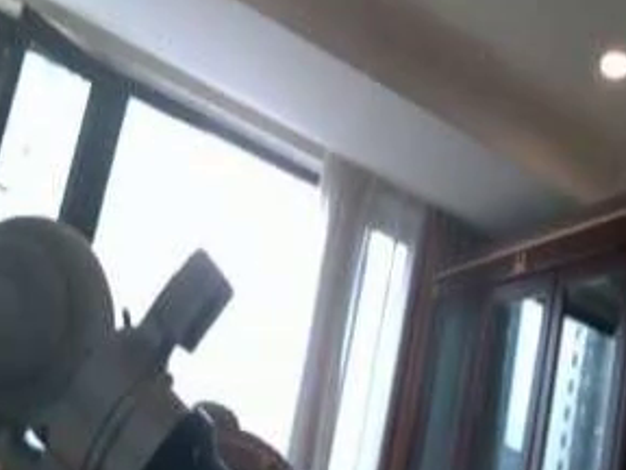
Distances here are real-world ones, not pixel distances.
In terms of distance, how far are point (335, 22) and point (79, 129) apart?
1.750 meters

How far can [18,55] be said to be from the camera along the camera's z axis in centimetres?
405.1

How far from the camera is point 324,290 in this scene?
420.5cm

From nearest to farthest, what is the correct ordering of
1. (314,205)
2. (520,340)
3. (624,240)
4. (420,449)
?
(624,240) < (520,340) < (420,449) < (314,205)

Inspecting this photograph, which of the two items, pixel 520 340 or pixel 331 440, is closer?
pixel 520 340

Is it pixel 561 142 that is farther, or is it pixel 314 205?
pixel 314 205

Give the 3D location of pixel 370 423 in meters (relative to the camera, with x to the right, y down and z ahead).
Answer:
(0.345, 0.843, 4.190)

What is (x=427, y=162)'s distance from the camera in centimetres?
379.3

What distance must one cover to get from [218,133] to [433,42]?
161.1 cm

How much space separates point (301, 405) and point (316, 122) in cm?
120.8

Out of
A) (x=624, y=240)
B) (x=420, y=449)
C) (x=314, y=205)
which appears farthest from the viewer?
(x=314, y=205)

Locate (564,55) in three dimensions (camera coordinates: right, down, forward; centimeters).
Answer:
(105.7, -56.0, 307.8)

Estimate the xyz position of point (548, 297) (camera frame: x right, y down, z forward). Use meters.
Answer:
(1.034, 0.206, 3.121)

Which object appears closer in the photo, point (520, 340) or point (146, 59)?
point (520, 340)

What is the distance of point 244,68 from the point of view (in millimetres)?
3541

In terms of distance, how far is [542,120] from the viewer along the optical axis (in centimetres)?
352.4

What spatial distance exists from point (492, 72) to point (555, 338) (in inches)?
38.05

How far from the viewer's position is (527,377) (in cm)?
311.4

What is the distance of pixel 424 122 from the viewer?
342.5cm

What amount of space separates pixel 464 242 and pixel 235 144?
4.917ft

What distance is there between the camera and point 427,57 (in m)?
3.331

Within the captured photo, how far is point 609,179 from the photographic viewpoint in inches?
144.69

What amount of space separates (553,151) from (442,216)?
1019mm
